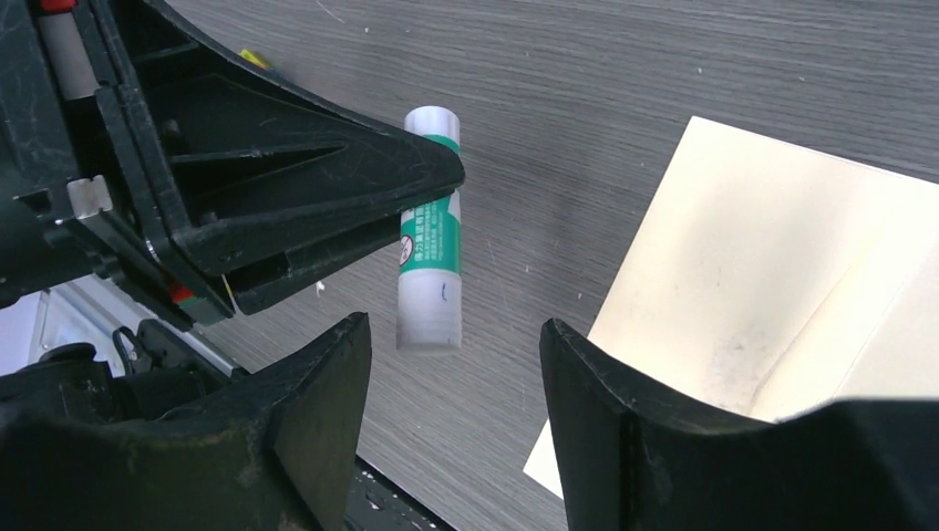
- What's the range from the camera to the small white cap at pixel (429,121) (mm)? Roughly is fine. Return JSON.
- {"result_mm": 157}
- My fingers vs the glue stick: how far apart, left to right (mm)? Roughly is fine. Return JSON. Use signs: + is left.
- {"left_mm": 7}
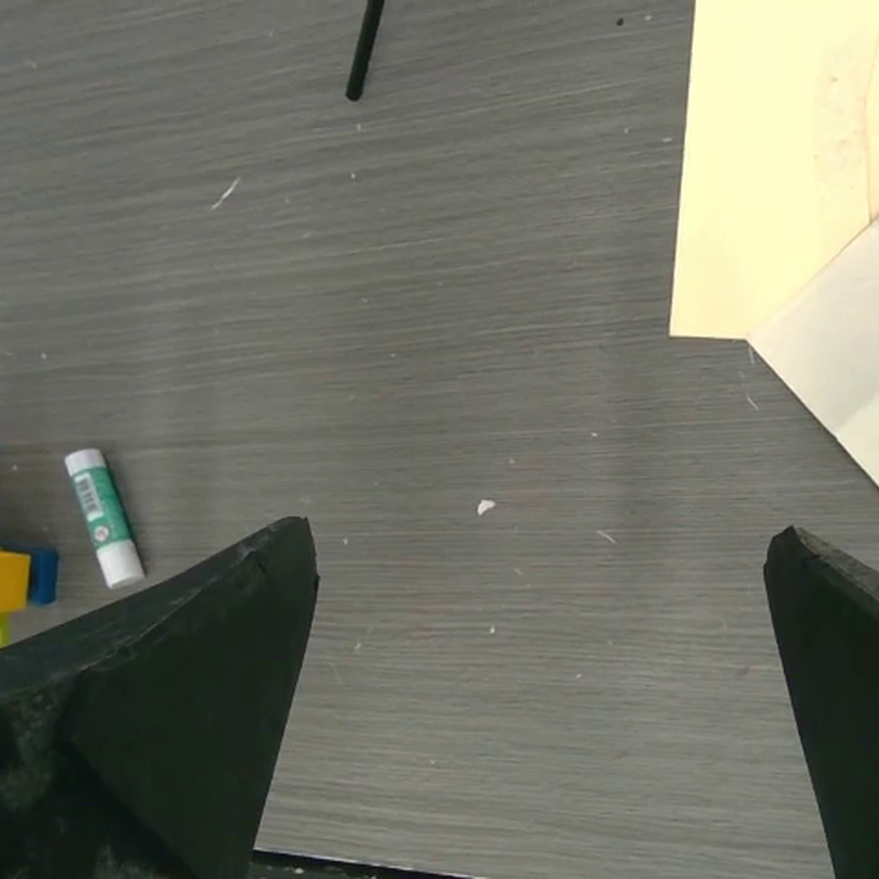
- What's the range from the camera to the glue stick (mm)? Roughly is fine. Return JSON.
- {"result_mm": 458}
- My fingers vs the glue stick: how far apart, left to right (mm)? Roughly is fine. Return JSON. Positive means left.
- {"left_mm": 269}
